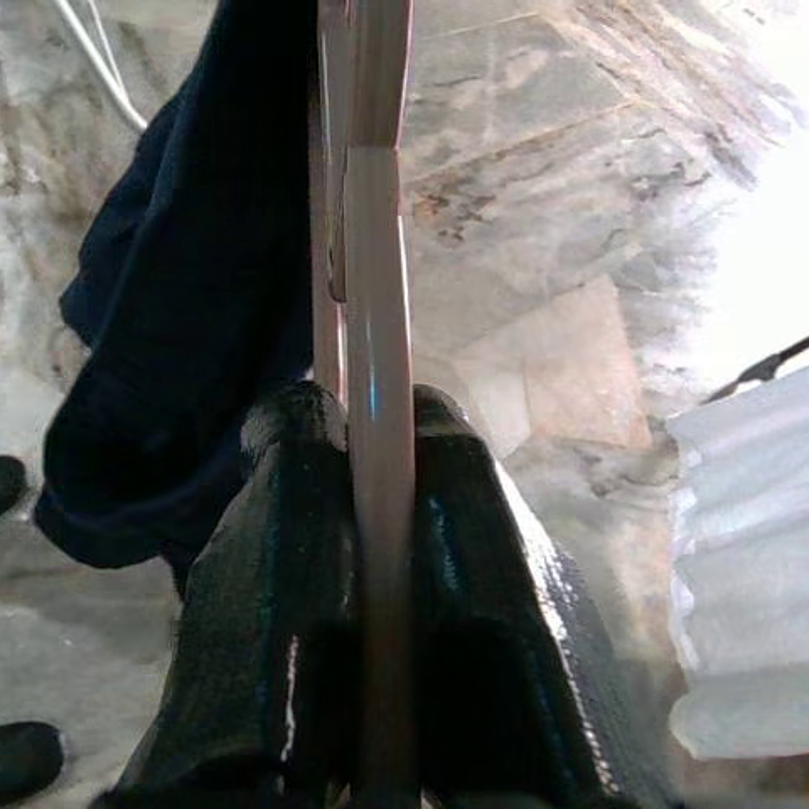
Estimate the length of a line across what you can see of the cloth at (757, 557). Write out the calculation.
Real size ≈ 41.5 cm
Opposite edges: (757, 388), (757, 755)
Size in the image = 755 − 388 = 367 px
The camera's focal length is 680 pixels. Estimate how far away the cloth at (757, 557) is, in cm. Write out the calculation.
Distance = focal length × real size ÷ size in the image = 680 × 41.5 ÷ 367 = 76.9 cm
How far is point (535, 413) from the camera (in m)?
0.993
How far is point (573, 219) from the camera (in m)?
1.213
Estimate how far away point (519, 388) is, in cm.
100.8
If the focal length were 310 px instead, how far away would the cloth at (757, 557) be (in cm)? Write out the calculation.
Distance = focal length × real size ÷ size in the image = 310 × 41.5 ÷ 367 = 35.1 cm
